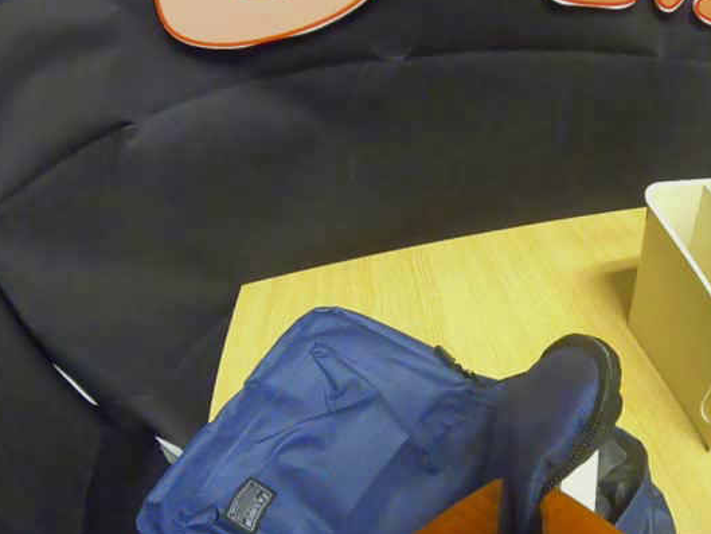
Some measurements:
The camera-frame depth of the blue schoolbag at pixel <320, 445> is 12.0 inches.
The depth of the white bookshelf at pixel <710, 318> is 10.3 inches.
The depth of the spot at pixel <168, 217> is 22.8 inches.
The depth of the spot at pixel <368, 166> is 21.9 inches.
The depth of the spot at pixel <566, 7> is 14.6 inches.
